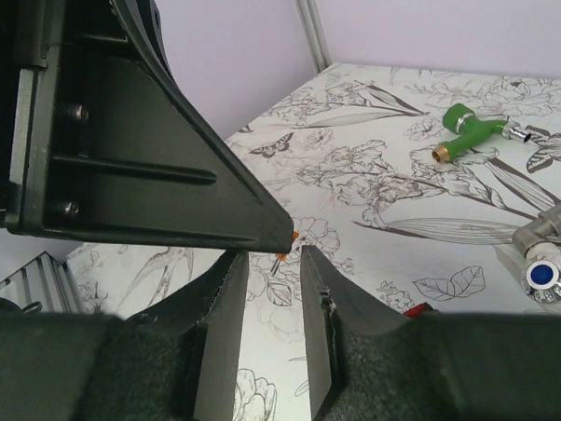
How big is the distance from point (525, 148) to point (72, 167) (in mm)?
506

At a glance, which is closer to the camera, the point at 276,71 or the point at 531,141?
the point at 531,141

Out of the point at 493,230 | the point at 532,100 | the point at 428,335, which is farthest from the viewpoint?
the point at 532,100

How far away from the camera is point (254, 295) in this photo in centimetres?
43.2

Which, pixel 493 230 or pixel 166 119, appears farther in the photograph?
pixel 493 230

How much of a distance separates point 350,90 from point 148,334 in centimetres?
74.2

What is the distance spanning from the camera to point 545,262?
10.45 inches

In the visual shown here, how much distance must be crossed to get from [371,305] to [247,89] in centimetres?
76.4

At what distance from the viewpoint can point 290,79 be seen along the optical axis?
840mm

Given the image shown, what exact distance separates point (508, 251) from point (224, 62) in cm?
61.2

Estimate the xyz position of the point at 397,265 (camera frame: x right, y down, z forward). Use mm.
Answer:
(125, 59, 393)

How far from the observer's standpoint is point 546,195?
15.39 inches

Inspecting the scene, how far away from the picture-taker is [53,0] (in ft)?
0.344

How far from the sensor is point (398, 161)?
518 mm

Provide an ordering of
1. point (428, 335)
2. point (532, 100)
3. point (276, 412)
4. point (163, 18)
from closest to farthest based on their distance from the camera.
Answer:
point (428, 335) < point (276, 412) < point (532, 100) < point (163, 18)

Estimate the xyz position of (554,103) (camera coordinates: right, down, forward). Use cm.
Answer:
(37.0, -14.4, 49.0)

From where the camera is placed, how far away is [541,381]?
1.22 inches

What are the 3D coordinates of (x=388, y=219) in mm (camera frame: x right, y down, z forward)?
(131, 11, 446)

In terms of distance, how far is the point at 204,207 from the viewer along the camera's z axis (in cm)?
12.4

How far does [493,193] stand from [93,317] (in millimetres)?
466

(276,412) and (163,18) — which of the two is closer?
(276,412)

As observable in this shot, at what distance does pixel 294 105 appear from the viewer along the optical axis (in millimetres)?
763
